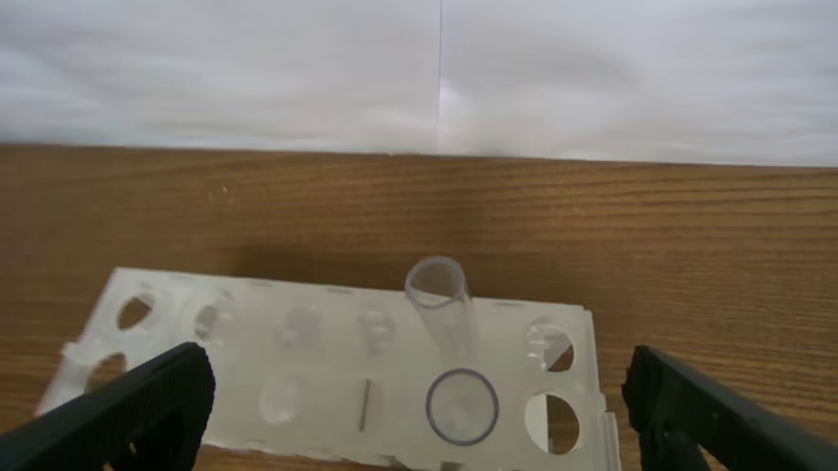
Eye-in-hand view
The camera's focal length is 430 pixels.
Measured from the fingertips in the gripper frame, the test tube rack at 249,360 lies 2.4 inches to the left, 1.4 inches down and 1.5 inches forward.
